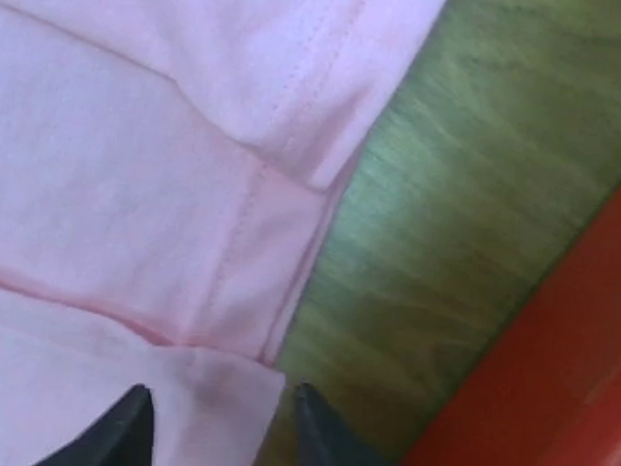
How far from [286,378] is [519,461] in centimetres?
6.6

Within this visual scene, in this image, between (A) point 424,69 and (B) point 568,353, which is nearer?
(B) point 568,353

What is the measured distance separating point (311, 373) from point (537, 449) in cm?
6.6

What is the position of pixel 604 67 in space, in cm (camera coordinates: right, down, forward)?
(7.1, -3.9, 17.9)

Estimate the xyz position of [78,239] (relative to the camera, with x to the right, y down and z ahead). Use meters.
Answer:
(-0.056, 0.001, 0.164)

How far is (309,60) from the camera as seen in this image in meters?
0.162

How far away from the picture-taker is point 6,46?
15.3 cm

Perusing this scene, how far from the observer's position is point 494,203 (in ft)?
0.595

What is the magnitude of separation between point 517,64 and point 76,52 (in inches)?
4.07

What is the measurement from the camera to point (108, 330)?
0.170m

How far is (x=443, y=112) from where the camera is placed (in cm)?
17.4

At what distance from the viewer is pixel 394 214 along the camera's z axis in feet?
0.582

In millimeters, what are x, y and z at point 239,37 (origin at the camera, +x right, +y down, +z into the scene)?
(-16, -43, 160)

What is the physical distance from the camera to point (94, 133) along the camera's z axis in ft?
0.525

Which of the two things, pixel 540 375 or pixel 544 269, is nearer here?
pixel 540 375

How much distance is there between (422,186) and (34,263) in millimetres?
97

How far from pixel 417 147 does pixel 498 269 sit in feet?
0.129

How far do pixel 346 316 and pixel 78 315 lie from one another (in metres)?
0.068

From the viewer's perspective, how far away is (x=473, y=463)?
15.1 cm

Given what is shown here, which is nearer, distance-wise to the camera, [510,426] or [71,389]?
[510,426]

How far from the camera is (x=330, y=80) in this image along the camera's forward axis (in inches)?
6.46
